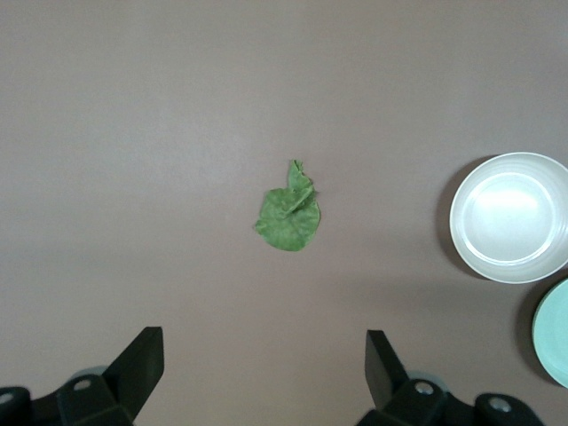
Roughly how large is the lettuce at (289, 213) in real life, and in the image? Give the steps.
Physical size ≈ 12.5 cm
Edge pixels: (273, 247), (308, 177)
Size in pixels = sqrt((308 - 273)^2 + (247 - 177)^2) = 78 px
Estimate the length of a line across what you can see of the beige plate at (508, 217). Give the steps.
Physical size ≈ 19.5 cm
Edge pixels: (508, 153), (508, 283)
Size in pixels = 283 - 153 = 130 px
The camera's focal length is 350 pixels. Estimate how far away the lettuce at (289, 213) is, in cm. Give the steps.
Depth = focal length * physical size / size in pixels = 350 * 12.5 / 78 = 56.1 cm
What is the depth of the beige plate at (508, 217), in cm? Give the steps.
Depth = focal length * physical size / size in pixels = 350 * 19.5 / 130 = 52.5 cm
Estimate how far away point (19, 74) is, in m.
0.563
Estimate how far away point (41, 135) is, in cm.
56.8
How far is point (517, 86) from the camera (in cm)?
51.5
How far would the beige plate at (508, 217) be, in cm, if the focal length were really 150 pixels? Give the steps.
Depth = focal length * physical size / size in pixels = 150 * 19.5 / 130 = 22.5 cm
